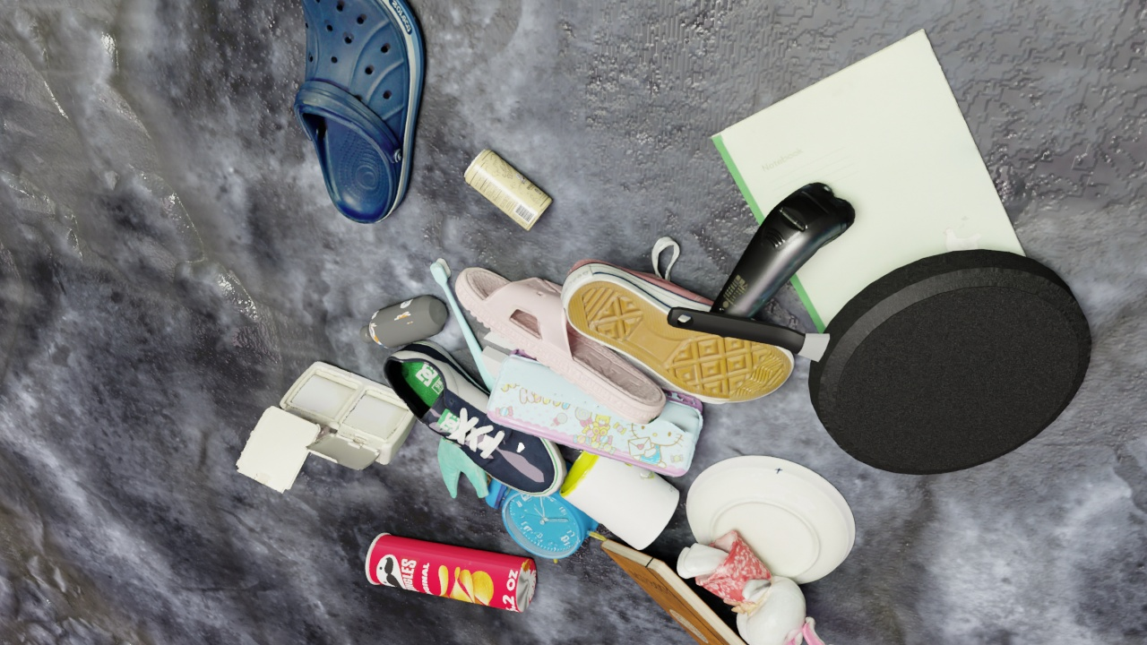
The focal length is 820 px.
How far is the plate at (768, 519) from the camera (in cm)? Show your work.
Edges: (691, 483), (851, 549)
Real size across the line of sight ≈ 18.8 cm
Size in pixels = √((851 - 691)² + (549 - 483)²) = 173 px
Depth = focal length · real size / size in pixels = 820 · 18.8 / 173 = 89.1 cm
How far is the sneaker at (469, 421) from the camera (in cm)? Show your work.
Edges: (394, 353), (556, 491)
Real size across the line of sight ≈ 23.3 cm
Size in pixels = √((556 - 394)² + (491 - 353)²) = 213 px
Depth = focal length · real size / size in pixels = 820 · 23.3 / 213 = 89.7 cm
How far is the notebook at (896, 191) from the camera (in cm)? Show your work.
Edges: (913, 33), (1024, 255)
Real size across the line of sight ≈ 20.9 cm
Size in pixels = √((1024 - 913)² + (255 - 33)²) = 248 px
Depth = focal length · real size / size in pixels = 820 · 20.9 / 248 = 69.1 cm
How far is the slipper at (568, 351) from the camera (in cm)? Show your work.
Edges: (460, 272), (665, 400)
Real size across the line of sight ≈ 23.5 cm
Size in pixels = √((665 - 460)² + (400 - 272)²) = 242 px
Depth = focal length · real size / size in pixels = 820 · 23.5 / 242 = 79.6 cm
